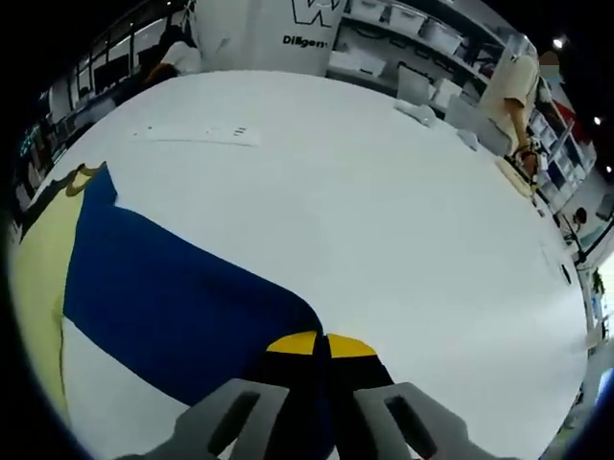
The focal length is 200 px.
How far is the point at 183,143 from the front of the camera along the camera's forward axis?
211 millimetres

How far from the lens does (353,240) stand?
6.70 inches

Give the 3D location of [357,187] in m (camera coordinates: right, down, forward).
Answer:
(0.043, -0.057, 0.213)

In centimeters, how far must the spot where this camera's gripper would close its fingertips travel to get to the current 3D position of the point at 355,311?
1.7

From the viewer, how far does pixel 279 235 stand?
0.522ft

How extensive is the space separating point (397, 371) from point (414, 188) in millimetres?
216

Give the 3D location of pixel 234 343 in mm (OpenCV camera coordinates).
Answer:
(-49, 61, 101)

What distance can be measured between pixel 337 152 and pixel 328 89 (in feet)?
1.285

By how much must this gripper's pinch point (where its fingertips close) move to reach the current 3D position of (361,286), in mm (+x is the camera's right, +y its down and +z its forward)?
(21, -21, 20)

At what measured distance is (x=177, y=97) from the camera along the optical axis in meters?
0.333

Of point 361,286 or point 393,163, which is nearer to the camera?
point 361,286

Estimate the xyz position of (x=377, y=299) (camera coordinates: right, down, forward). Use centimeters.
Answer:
(4.5, 4.5, 14.3)

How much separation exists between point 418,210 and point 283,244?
0.160 meters

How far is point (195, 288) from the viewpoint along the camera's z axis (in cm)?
11.4

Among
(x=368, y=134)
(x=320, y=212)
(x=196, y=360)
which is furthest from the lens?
(x=368, y=134)

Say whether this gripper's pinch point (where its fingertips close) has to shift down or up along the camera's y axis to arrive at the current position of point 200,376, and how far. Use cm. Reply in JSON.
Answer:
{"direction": "down", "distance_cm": 2.5}

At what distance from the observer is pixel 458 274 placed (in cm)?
17.3

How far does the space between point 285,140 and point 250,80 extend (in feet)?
1.394

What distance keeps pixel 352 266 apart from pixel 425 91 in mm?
1862

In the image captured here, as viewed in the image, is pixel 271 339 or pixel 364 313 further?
pixel 364 313

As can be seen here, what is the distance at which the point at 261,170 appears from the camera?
0.655 feet

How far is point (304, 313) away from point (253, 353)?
0.039m

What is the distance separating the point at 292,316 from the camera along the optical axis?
0.383 feet

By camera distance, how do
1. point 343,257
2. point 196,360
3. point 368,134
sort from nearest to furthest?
point 196,360
point 343,257
point 368,134

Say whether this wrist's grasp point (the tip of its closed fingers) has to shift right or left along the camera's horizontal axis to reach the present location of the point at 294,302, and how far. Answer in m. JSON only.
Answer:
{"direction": "left", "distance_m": 0.026}

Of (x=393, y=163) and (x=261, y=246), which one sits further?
(x=393, y=163)

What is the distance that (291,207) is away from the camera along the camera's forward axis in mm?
178
